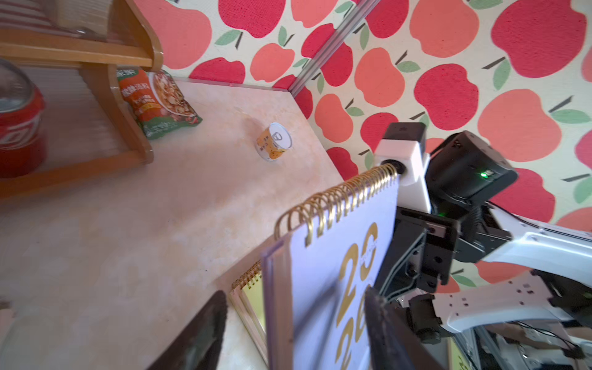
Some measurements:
Along the hand's own axes, what displacement gets it to the green snack packet at [160, 102]? (Unit: cm) Answer in JSON. Count right and up and forward as positive. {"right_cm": -23.4, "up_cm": 3.8, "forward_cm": 32.5}
Please estimate how far the small can at [275, 143] lies ahead of the gripper tips along its pointing axis. (Unit: cm) Answer in JSON. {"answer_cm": 41.8}
Which way must you shift to be aligned with the small can at [275, 143]: left or right? Answer in JSON. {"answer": "left"}
